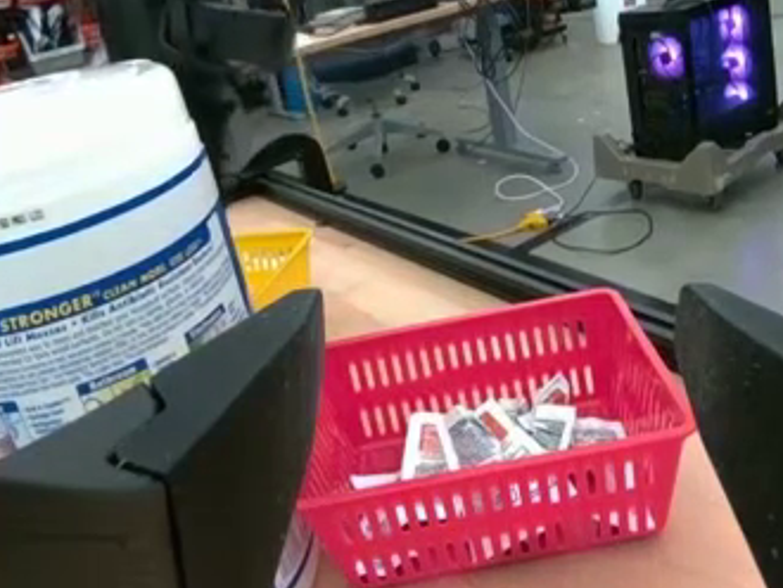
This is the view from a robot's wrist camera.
Move the end effector until it points at the red tray @ [580, 499] — how far in each direction, sideways and vertical? Answer in cm. Reply in plain English. -> 4.8 cm right and 15.1 cm down.
So is the yellow tray @ [281, 261] left of the fingers, or right of them? Reply in plain English. -> I'd say left.
How far forward along the approach axis does the yellow tray @ [281, 261] sit relative to the gripper's fingertips? Answer in cm. Reply in plain English. -> Estimated 34.4 cm.
How far forward, along the gripper's axis, is the red tray @ [580, 499] from the tips of the jaws? Answer in cm. Reply in plain English. -> The red tray @ [580, 499] is 12.7 cm ahead.
